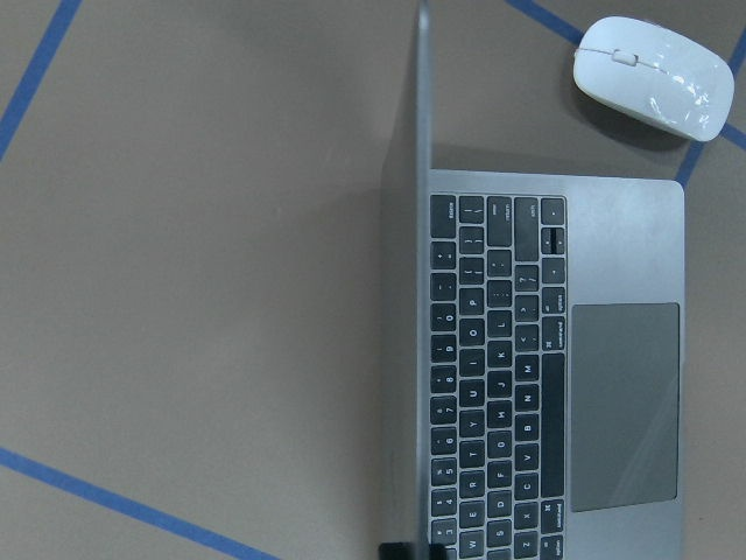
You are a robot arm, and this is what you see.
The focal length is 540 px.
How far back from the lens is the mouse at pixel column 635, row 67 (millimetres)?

about 348 mm

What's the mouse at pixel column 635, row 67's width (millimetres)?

about 60 mm

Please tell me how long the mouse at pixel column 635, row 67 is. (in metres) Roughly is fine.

about 0.11 m

